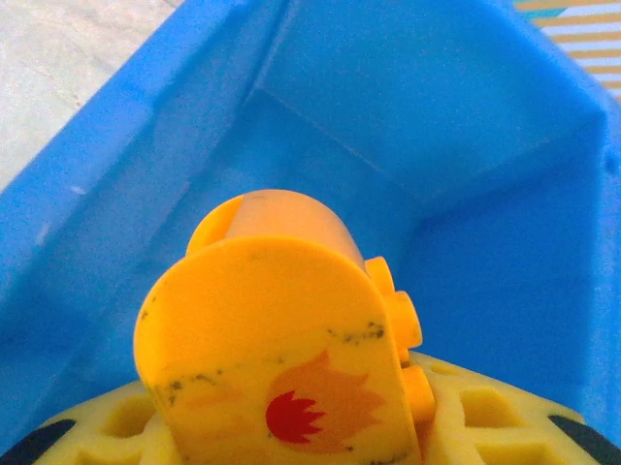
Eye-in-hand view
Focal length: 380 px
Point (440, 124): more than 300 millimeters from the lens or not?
No.

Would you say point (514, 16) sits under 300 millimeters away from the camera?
Yes.

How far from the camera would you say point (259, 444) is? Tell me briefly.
Depth: 60 millimeters.

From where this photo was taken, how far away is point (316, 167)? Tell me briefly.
It's roughly 215 millimeters from the lens.

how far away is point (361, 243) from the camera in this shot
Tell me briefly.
It's roughly 214 millimeters from the lens.

